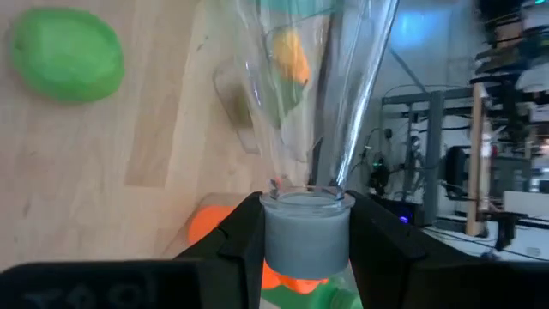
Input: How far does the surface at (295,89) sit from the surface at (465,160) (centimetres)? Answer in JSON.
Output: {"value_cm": 324.2}
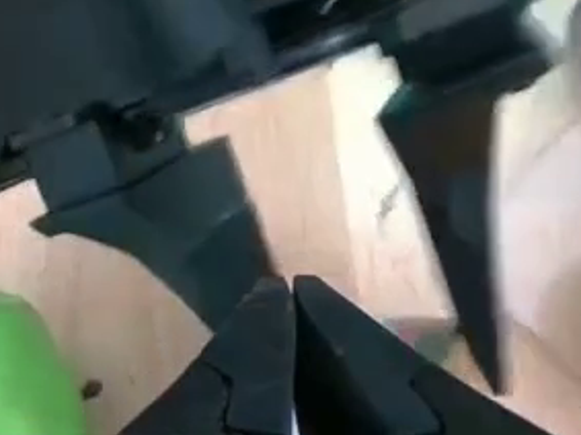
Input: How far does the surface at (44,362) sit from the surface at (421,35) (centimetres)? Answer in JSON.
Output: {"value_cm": 12.0}
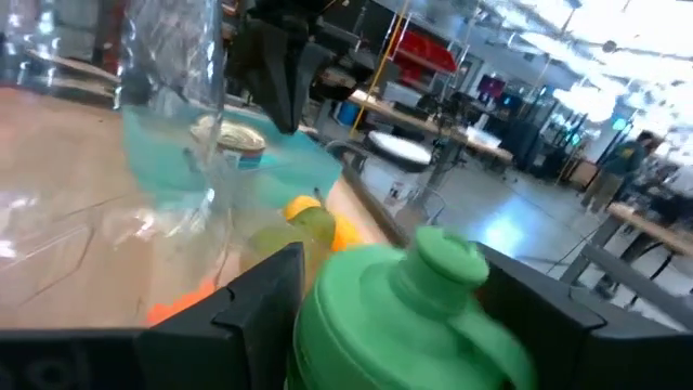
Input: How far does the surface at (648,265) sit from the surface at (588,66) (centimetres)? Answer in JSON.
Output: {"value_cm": 352.5}
